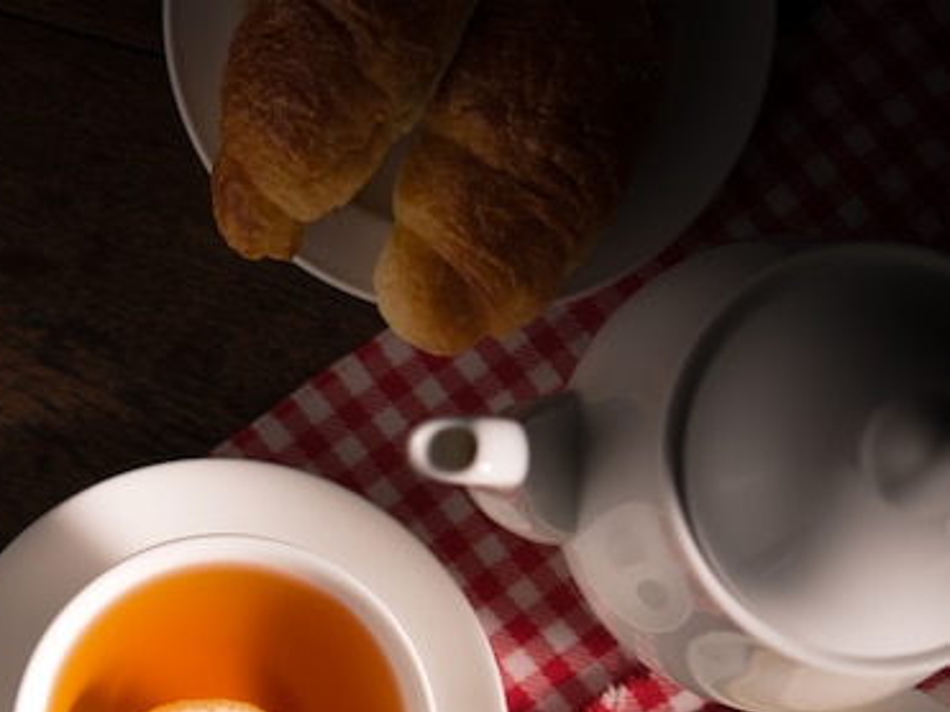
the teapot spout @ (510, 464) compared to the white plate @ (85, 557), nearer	teapot spout
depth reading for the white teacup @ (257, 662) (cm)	59
